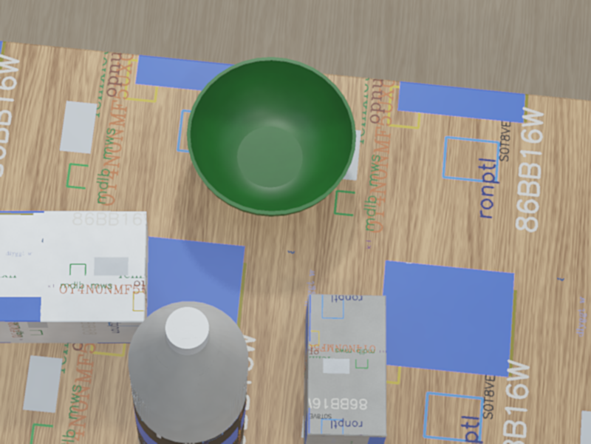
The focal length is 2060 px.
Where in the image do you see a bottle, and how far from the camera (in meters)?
(188, 376), 1.459 meters

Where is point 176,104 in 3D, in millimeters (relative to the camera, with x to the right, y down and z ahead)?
(-105, -104, 1822)

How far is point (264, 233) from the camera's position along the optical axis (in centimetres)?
178.5

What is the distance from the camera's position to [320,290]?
5.804 ft

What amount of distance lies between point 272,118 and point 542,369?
0.322m

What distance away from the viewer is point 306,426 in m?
1.675

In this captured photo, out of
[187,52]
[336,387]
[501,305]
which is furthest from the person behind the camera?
[187,52]

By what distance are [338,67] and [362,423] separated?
101.3cm

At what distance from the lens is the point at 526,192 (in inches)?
71.15

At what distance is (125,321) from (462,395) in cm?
29.4

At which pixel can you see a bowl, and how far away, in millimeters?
(271, 136), 1811 millimeters

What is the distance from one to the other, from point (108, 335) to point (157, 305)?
0.187 feet

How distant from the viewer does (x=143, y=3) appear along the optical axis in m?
2.620

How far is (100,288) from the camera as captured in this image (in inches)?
66.76

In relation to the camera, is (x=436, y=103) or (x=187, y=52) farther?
(x=187, y=52)

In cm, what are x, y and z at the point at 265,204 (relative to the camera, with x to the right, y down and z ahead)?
(-2.6, -1.5, 177.9)

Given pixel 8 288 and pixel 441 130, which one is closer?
pixel 8 288

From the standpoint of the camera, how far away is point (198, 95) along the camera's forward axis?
176.5 cm

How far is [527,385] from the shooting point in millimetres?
1748
